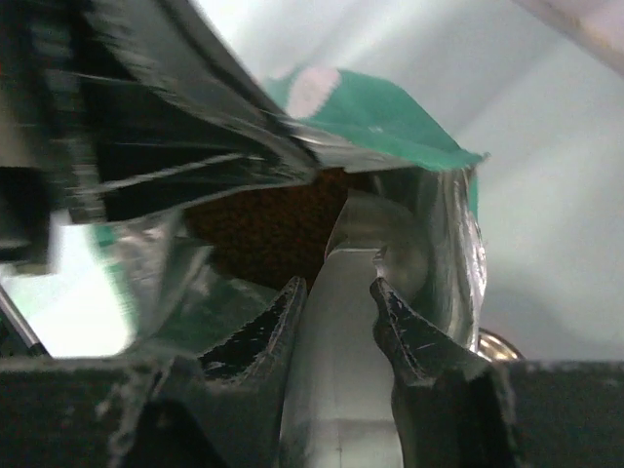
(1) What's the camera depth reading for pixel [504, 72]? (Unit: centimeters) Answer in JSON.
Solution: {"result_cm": 46.3}
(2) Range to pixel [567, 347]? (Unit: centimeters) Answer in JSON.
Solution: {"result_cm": 40.5}
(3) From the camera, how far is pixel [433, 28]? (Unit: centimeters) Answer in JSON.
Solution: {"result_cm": 49.2}
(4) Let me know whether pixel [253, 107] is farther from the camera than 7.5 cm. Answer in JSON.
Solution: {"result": true}
